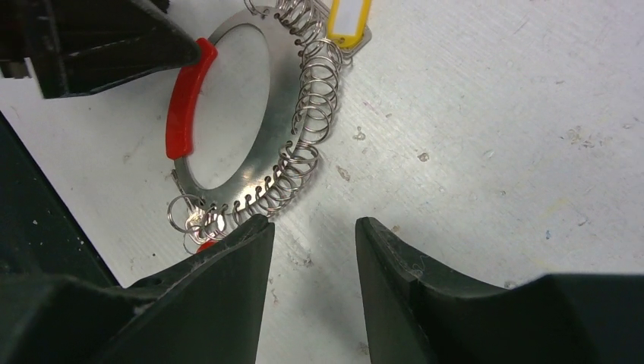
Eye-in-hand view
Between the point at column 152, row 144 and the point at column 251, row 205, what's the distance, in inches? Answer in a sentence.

It's about 3.3 inches.

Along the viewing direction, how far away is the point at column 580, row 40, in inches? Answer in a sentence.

It's 6.6 inches away.

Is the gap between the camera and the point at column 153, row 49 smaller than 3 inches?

no

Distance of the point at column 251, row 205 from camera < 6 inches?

no

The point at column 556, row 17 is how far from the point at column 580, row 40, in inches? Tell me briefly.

Close to 0.7 inches.

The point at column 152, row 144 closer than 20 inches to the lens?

yes

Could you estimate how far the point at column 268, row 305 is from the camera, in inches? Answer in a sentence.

I'd say 7.5 inches.

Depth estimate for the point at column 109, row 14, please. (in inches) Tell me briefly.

Depth: 6.2 inches.

